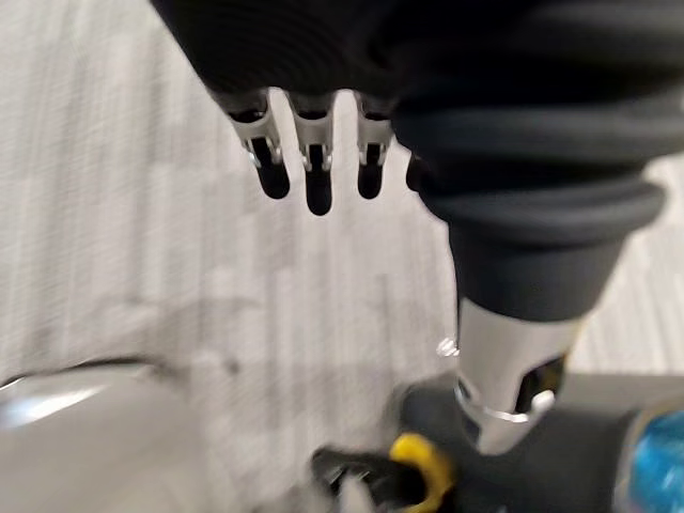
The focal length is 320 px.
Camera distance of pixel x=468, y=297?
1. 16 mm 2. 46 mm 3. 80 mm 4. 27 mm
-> 3. 80 mm
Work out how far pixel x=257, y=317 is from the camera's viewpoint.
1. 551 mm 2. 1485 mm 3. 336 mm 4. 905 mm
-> 1. 551 mm
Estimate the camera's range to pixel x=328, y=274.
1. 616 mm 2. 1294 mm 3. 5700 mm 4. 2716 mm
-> 1. 616 mm
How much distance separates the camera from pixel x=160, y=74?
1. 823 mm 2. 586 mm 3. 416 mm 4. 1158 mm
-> 2. 586 mm
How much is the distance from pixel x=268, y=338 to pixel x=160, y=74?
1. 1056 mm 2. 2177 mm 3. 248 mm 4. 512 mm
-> 4. 512 mm
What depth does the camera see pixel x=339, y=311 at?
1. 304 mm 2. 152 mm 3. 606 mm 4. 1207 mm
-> 3. 606 mm
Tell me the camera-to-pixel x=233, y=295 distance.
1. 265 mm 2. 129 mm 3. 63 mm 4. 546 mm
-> 4. 546 mm
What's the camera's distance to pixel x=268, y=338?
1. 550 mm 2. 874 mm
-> 1. 550 mm
